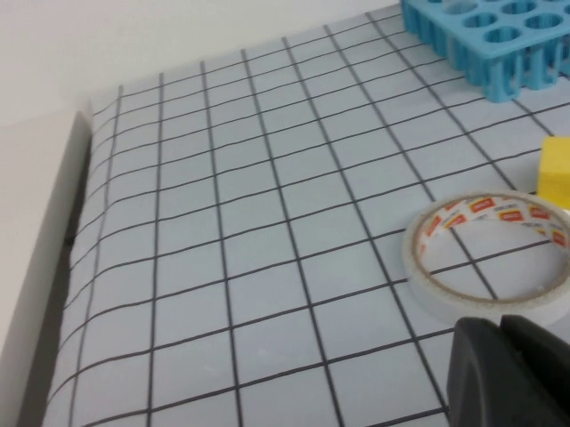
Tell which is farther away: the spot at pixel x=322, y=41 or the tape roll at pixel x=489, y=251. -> The spot at pixel x=322, y=41 is the more distant one.
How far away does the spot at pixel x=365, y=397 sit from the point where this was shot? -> About 25.6 cm from the camera.
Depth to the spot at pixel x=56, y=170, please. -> Depth: 48.4 cm.
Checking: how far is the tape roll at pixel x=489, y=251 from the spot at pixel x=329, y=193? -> About 11.5 cm, straight-line.
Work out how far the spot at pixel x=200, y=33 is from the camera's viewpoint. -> I'd say 55.0 cm.
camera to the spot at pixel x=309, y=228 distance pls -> Its depth is about 35.2 cm.
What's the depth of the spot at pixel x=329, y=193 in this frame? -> Roughly 37.5 cm.
